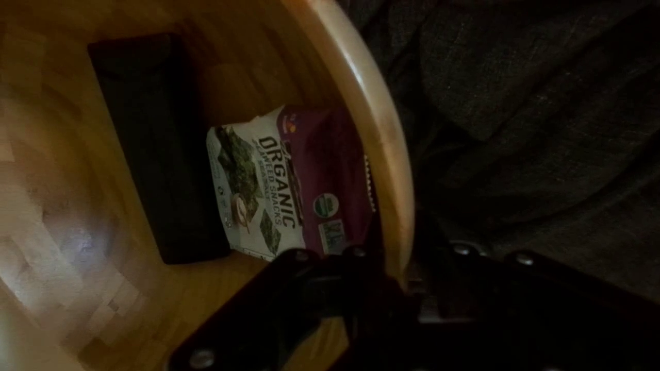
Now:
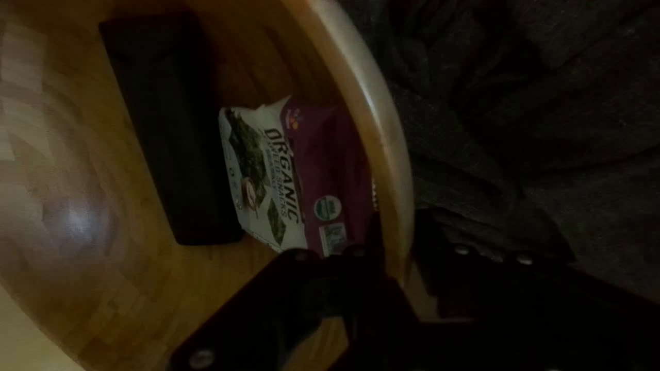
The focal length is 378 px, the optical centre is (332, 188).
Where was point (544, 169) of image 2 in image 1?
[505, 226]
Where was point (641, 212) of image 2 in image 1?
[608, 245]
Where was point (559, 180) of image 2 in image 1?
[521, 234]
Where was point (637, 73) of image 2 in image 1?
[559, 136]
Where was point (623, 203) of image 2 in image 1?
[589, 241]
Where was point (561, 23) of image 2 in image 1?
[477, 105]
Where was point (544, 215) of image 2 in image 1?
hidden
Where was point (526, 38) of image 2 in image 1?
[451, 118]
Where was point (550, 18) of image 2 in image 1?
[466, 102]
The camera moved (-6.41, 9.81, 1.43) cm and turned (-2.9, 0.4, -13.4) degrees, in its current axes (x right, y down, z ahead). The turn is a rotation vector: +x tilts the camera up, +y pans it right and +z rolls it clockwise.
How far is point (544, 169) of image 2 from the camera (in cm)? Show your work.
In image 1: (505, 226)
Lens distortion: small
Corrected for the turn = (505, 226) rotated by (2.9, -0.4, 13.4) degrees = (490, 245)
Shift in y = 245 - 169 = 76 px
Pixels from centre = 245 - 188 = 57 px
Depth = (focal length × move down - pixels from centre × move ahead) / shift = (378 × 9.81 - 57 × 1.43) / 76 = (3708.18 - 81.51) / 76 = 3626.67 / 76 = 47.7 cm
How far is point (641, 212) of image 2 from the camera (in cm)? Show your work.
In image 1: (608, 245)
Lens distortion: small
Corrected for the turn = (608, 245) rotated by (2.9, -0.4, 13.4) degrees = (583, 286)
Shift in y = 286 - 212 = 74 px
Pixels from centre = 286 - 188 = 98 px
Depth = (focal length × move down - pixels from centre × move ahead) / shift = (378 × 9.81 - 98 × 1.43) / 74 = (3708.18 - 140.14) / 74 = 3568.04 / 74 = 48.2 cm
